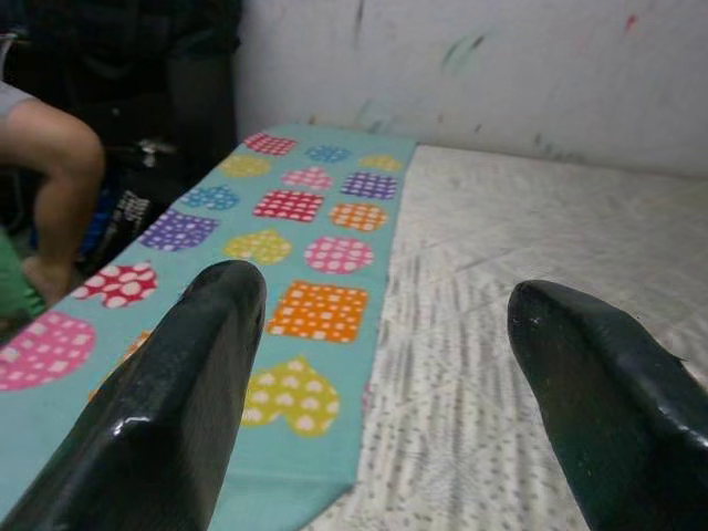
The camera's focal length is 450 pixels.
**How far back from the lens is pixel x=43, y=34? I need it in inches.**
Approximately 43.5 inches.

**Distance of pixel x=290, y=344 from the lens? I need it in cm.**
I'd estimate 64.1 centimeters.

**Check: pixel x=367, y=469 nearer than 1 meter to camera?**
Yes

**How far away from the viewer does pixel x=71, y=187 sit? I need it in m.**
0.975 meters or so.

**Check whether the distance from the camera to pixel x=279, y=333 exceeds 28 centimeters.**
Yes

